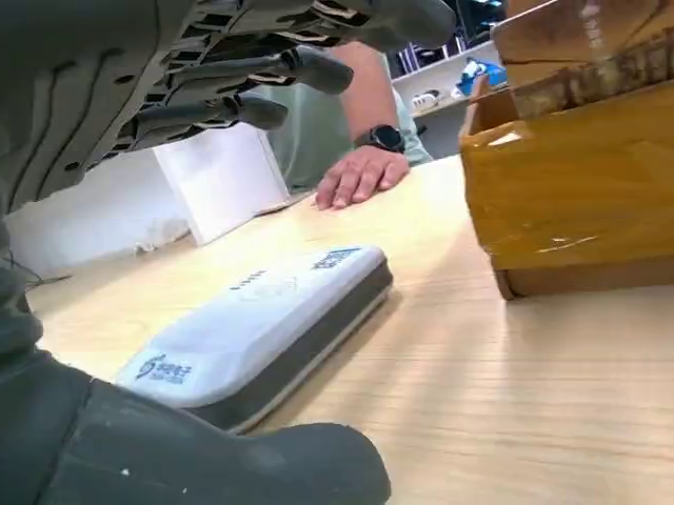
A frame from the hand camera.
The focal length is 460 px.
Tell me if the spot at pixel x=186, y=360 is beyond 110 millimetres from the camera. Yes
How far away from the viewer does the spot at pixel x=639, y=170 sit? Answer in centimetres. About 14.6 centimetres
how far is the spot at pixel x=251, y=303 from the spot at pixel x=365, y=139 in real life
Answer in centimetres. About 46.1 centimetres
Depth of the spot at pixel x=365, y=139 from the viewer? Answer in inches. About 24.7 inches
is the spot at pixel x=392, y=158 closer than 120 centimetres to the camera Yes
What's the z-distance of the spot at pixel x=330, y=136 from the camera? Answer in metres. About 0.921 metres
